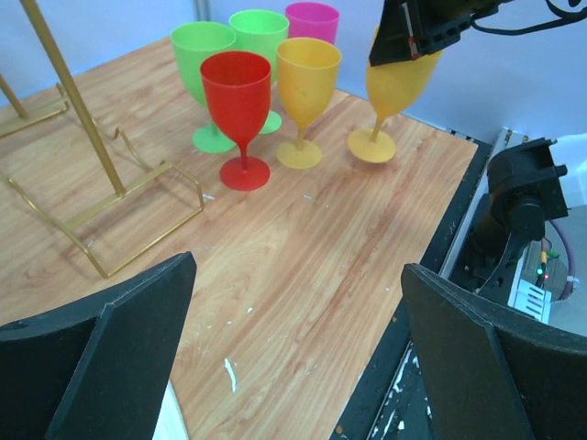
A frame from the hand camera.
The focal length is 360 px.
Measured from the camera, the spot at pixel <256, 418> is 329 mm away.
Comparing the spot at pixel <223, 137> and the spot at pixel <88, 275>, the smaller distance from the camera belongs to the spot at pixel <88, 275>.
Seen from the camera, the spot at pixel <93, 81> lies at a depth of 668 mm.
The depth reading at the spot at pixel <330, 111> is 663 mm.
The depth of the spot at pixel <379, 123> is 508 mm.
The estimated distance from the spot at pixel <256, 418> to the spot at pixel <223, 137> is 420 mm.
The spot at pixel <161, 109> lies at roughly 625 mm from the camera.
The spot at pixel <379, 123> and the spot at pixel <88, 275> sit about 422 mm from each other.
